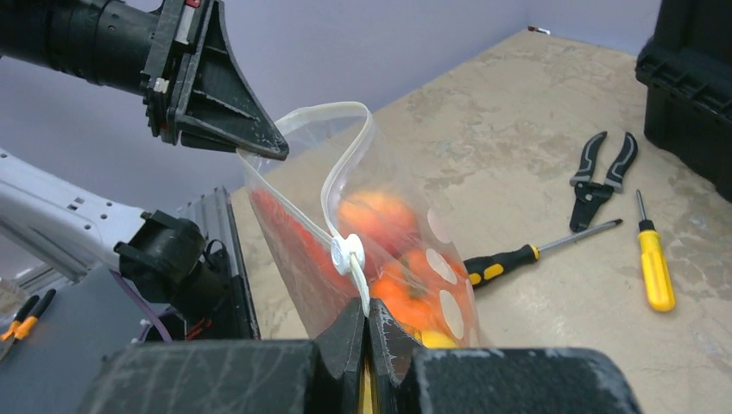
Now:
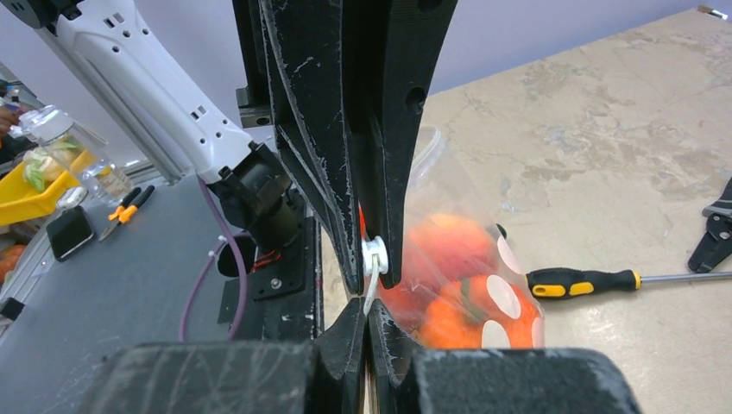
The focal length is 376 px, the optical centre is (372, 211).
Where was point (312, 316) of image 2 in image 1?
hidden
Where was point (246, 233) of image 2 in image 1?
[170, 309]
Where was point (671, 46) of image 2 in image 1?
[515, 59]
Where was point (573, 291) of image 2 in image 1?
[487, 276]
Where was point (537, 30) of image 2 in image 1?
[408, 64]
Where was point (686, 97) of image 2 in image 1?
[536, 96]
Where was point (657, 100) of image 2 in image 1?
[516, 103]
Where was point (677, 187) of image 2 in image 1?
[547, 168]
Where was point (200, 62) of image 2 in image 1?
[88, 148]
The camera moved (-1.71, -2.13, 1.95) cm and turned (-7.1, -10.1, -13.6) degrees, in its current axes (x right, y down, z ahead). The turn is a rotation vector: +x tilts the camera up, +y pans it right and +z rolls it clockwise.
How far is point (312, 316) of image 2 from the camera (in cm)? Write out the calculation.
Match in image 1: hidden, so can't triangulate
Depth by eye ≈ 43.7 cm
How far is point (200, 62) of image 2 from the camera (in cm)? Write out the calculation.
Match in image 1: (88, 148)
Lens distortion: small
With the camera's turn undone = (88, 148) rotated by (7.1, 10.1, 13.6) degrees = (198, 54)
Parallax in y = 54 - 62 = -8 px, too small to triangulate
Depth by eye ≈ 64.1 cm
